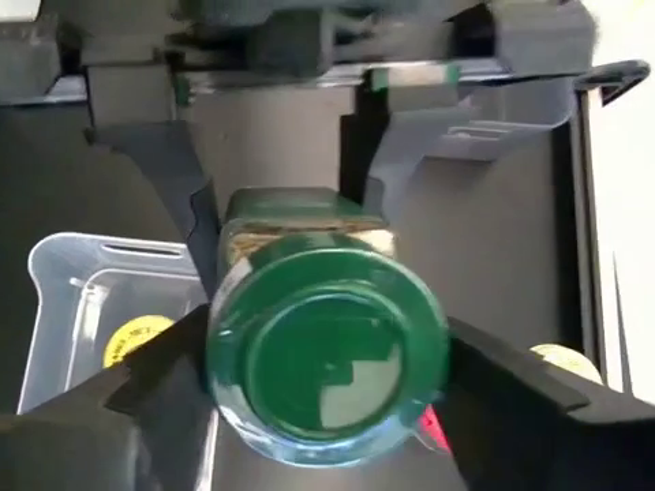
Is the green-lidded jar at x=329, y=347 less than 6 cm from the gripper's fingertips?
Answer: yep
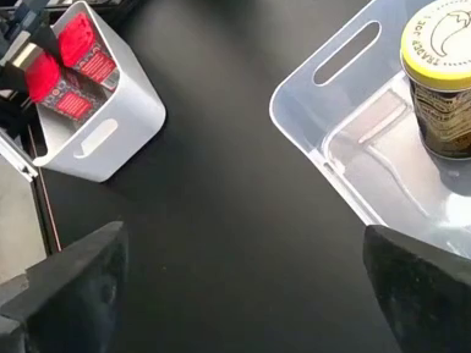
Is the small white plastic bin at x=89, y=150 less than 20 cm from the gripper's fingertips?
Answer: nope
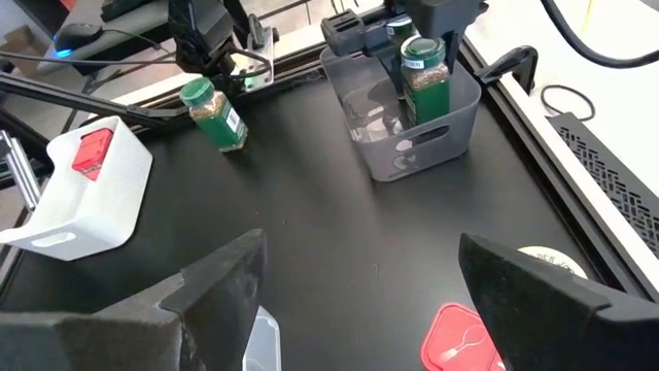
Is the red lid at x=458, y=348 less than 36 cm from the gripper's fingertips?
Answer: yep
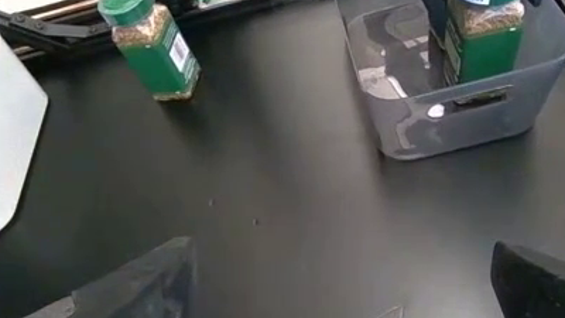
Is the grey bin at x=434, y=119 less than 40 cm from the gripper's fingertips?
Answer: yep
